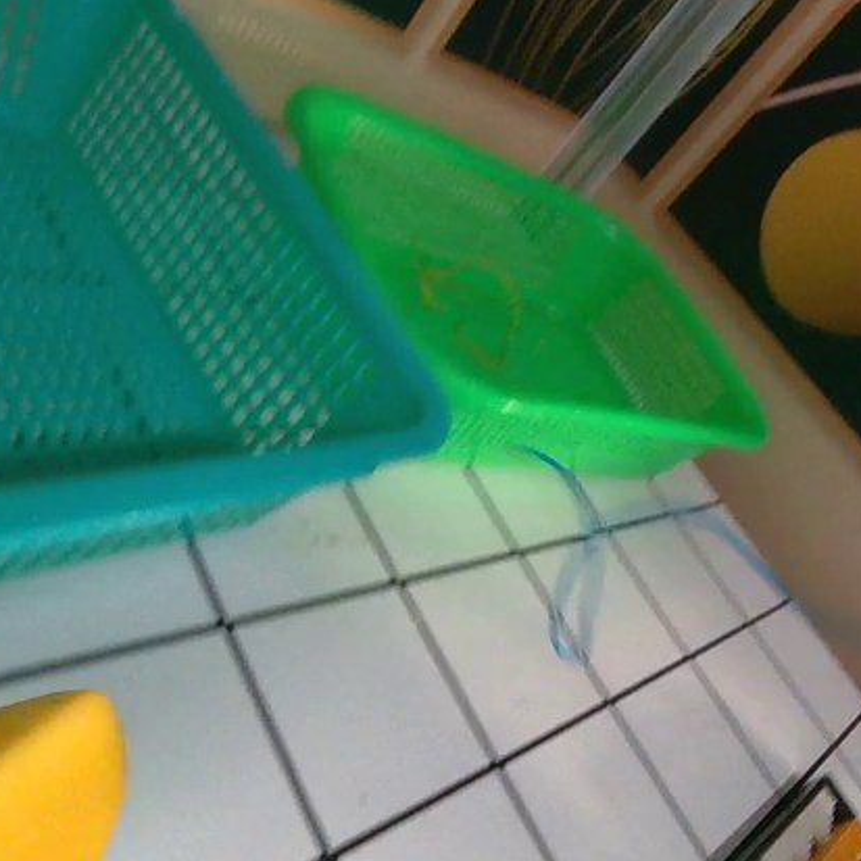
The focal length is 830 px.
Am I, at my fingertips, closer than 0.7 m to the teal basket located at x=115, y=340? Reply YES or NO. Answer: YES
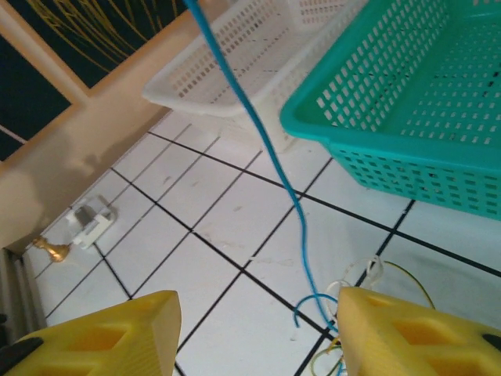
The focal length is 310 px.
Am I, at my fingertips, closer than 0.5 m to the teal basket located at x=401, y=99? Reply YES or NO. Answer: YES
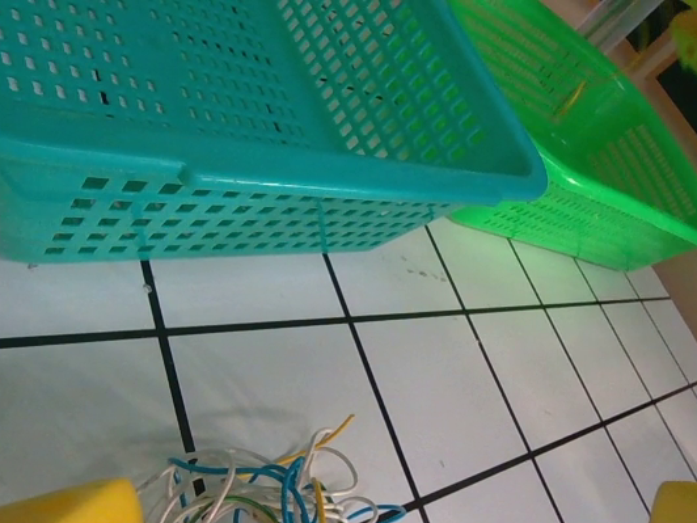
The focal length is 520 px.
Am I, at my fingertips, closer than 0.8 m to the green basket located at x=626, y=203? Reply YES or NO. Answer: YES
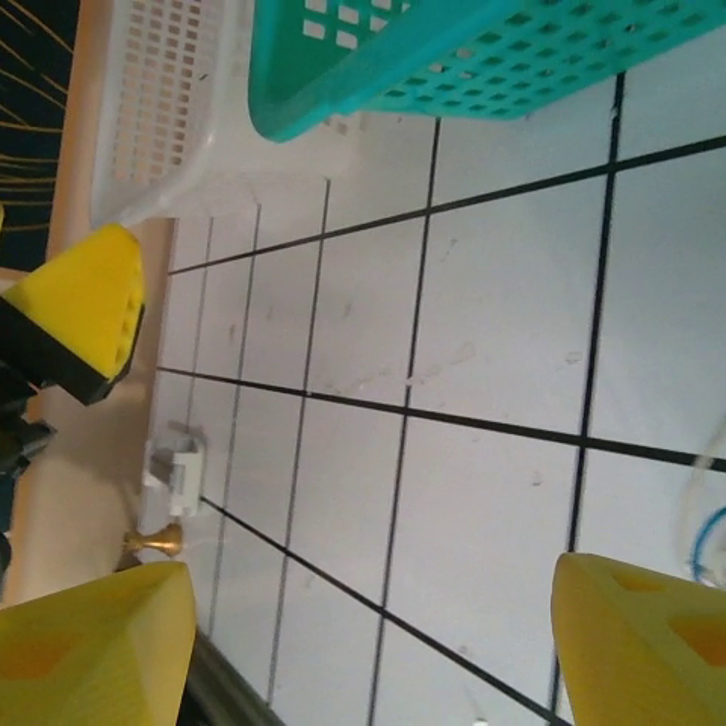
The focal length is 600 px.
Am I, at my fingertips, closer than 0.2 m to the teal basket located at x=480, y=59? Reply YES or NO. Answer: YES
